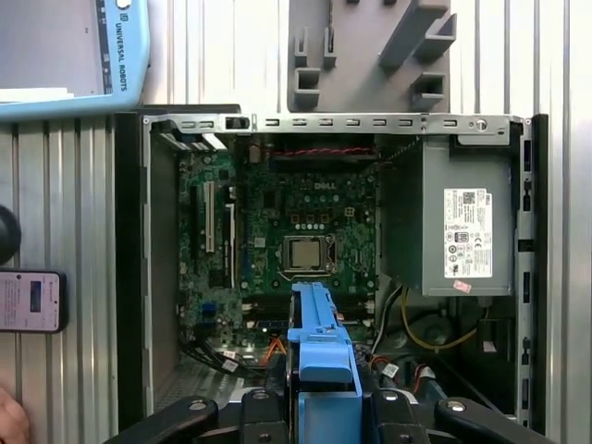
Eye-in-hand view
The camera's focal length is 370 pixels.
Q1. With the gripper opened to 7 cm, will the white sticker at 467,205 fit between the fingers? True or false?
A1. True.

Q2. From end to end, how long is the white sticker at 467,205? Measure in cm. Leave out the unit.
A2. 7.6

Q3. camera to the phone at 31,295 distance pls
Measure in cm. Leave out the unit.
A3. 45.3

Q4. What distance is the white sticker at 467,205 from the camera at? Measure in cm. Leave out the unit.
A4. 31.6

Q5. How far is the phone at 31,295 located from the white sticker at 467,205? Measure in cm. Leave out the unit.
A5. 51.0

